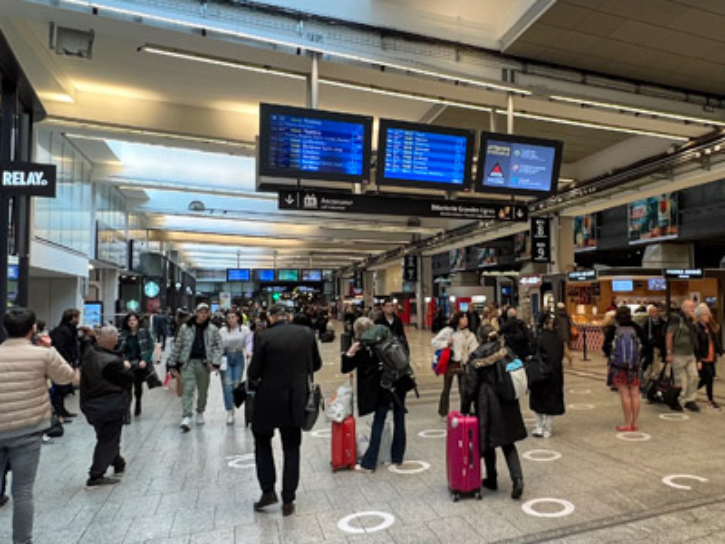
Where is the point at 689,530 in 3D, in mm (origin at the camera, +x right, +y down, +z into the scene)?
(1864, 1486, 3174)

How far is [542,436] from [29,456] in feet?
13.6

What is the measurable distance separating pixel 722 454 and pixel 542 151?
447 centimetres

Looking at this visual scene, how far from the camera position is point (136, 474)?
5.40 metres

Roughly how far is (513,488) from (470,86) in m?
5.42

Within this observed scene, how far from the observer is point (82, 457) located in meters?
6.13

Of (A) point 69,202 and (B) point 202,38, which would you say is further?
(A) point 69,202

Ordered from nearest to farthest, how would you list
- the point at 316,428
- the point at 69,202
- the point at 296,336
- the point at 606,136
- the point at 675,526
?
the point at 675,526 < the point at 296,336 < the point at 316,428 < the point at 606,136 < the point at 69,202

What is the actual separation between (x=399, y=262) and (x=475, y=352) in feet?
102

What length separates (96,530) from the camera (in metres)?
4.08

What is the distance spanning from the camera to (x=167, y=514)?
14.1 feet

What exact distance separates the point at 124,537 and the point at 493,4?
647 cm

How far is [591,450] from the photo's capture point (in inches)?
205

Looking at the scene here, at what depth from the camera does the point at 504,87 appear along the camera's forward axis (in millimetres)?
7601

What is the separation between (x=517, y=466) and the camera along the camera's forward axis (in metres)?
4.04

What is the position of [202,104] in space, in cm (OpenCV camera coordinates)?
(-236, -260, 1023)

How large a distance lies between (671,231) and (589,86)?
32.1ft

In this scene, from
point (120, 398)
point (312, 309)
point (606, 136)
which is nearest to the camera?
point (120, 398)

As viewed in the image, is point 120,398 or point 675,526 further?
point 120,398

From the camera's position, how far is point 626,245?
1807cm

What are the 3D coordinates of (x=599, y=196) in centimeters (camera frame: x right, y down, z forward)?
(524, -167, 1272)

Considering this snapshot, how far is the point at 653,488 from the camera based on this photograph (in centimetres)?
397
